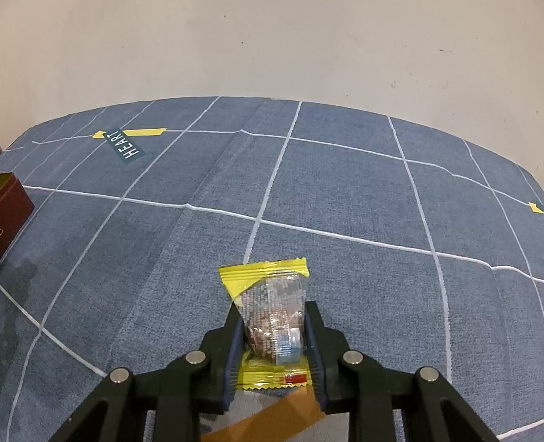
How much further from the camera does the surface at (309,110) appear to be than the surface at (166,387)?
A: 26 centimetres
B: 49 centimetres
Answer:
A
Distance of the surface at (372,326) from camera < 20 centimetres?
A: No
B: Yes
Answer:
B
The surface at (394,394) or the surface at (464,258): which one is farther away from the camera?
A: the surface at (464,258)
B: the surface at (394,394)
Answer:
A
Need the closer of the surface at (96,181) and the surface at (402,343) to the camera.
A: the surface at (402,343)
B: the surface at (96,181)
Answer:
A
